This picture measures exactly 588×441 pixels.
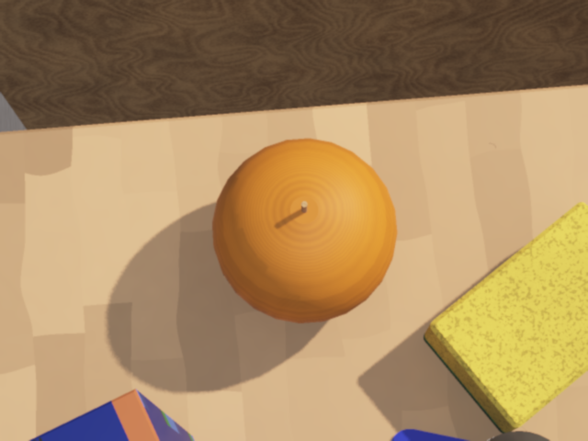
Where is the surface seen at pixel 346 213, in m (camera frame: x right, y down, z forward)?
(0.022, -0.003, 0.546)

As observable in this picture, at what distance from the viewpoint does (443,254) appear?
0.616m

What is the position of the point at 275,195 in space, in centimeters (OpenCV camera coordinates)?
(-0.8, -1.1, 54.7)

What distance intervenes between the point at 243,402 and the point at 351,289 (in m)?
0.086

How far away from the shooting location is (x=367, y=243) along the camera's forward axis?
550mm

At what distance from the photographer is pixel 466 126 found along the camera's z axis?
24.85 inches

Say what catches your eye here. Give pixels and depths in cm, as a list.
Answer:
- sponge (522, 326): 56.9 cm

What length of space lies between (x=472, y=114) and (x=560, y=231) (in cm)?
8.5

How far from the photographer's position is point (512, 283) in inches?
22.60

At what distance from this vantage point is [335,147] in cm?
56.8

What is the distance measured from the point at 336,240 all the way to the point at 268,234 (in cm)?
2.9

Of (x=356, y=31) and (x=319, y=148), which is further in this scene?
(x=356, y=31)

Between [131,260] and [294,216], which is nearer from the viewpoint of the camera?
[294,216]

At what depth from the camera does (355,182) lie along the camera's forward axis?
553 millimetres

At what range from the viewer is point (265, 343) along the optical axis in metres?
0.607

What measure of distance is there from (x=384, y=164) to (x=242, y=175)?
94 millimetres

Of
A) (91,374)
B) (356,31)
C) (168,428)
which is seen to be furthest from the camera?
(356,31)

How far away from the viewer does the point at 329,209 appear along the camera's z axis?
544 millimetres
